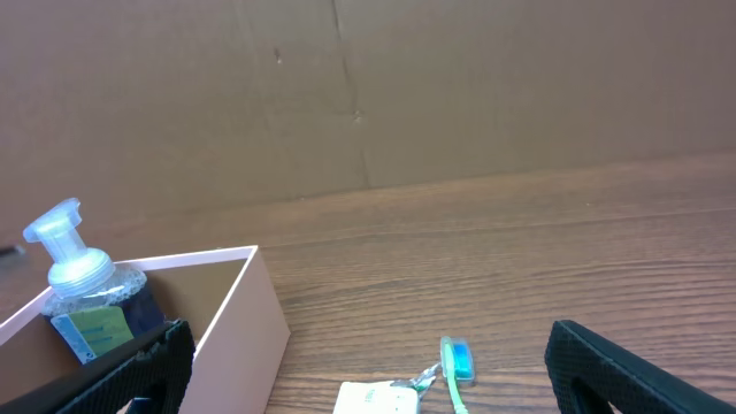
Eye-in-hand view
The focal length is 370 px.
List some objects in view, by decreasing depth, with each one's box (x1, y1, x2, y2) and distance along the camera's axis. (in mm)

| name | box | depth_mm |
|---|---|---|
| clear soap pump bottle | [23, 199, 164, 363] | 297 |
| green toothbrush | [440, 337, 475, 414] | 286 |
| white box | [0, 246, 290, 414] | 258 |

